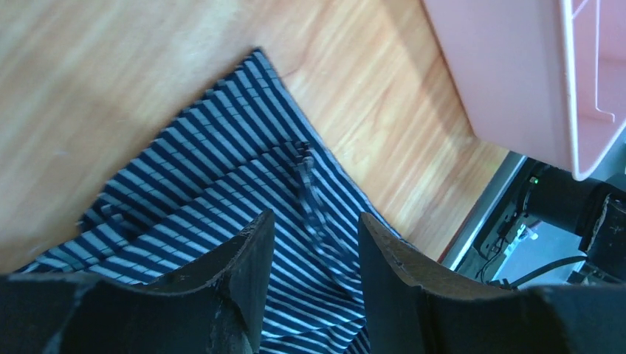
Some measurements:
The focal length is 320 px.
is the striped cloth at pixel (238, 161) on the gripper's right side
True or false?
False
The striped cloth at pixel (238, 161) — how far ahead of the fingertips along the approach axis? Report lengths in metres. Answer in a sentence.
The remaining forward travel before the fingers are even with the striped cloth at pixel (238, 161) is 0.029 m.
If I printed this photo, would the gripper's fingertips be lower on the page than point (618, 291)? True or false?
False.
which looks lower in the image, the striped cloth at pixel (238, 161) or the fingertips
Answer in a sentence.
In the image, the fingertips appear lower than the striped cloth at pixel (238, 161).
